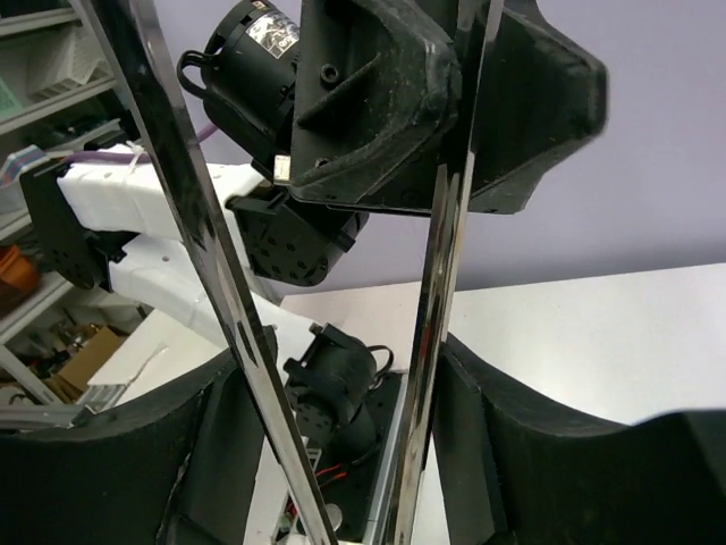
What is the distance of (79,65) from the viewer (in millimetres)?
1867

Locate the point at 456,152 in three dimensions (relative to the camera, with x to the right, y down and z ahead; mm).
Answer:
(20, -27, 98)

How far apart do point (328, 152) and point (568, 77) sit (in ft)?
0.255

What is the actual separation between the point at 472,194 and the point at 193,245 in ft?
0.248

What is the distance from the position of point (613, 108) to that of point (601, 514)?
53.8 centimetres

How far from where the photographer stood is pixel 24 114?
1.657m

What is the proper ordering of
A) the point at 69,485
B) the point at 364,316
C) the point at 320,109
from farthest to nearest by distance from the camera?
1. the point at 364,316
2. the point at 320,109
3. the point at 69,485

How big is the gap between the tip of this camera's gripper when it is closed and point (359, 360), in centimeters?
27.4

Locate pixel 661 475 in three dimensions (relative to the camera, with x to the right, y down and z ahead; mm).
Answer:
(24, 16, 37)

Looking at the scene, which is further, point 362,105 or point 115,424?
point 362,105

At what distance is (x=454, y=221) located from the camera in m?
0.105

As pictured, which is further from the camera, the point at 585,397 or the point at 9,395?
the point at 9,395

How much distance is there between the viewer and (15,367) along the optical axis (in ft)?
4.884

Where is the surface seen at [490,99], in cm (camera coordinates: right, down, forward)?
(3.0, -4.2, 10.7)

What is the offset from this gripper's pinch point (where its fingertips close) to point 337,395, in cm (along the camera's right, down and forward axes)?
(-1.9, 8.5, 24.0)

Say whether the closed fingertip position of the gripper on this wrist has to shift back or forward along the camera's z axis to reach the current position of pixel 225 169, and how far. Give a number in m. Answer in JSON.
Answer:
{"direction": "forward", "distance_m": 0.175}

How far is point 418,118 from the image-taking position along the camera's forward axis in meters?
0.084

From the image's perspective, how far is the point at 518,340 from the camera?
1.761 ft

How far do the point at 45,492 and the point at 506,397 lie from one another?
2.80 inches

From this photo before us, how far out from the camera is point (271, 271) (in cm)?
29.9

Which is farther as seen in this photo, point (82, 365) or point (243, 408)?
point (82, 365)

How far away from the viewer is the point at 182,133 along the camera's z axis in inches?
3.23

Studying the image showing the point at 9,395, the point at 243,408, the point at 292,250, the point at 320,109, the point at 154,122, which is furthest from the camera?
the point at 9,395

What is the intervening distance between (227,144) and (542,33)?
581mm

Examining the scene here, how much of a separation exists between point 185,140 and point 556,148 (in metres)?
0.071

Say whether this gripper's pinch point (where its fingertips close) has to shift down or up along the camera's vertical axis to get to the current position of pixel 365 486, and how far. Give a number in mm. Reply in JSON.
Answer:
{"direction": "down", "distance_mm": 188}

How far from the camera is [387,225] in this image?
0.651 meters
